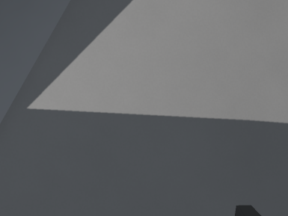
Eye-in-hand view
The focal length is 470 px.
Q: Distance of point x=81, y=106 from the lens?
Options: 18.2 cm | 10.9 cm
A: 18.2 cm
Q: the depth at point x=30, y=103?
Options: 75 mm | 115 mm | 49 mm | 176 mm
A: 176 mm
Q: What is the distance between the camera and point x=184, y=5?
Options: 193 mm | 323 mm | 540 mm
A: 193 mm
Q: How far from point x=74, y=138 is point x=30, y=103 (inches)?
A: 0.9 in
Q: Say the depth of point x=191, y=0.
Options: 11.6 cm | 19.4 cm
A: 19.4 cm
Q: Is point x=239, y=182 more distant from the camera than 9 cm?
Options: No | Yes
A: Yes
